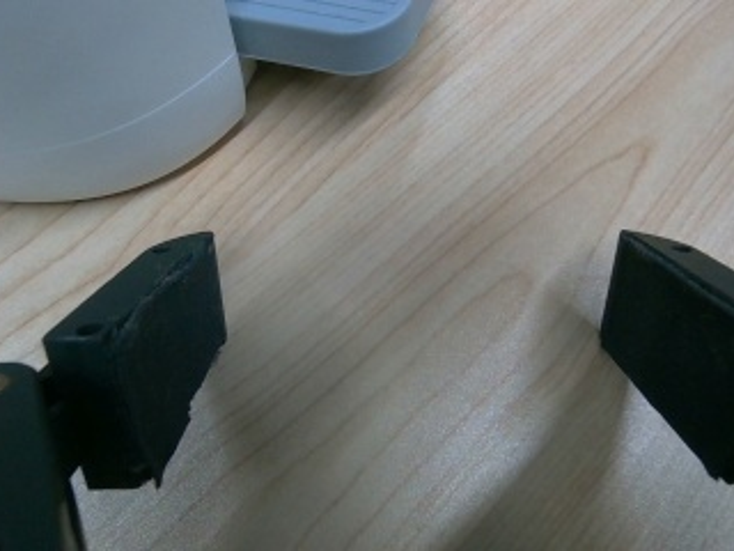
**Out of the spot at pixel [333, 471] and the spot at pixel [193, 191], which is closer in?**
The spot at pixel [333, 471]

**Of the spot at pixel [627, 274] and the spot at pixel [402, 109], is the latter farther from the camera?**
Yes

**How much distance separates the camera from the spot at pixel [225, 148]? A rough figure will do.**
12 centimeters

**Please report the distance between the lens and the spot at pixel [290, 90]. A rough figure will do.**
13 centimeters

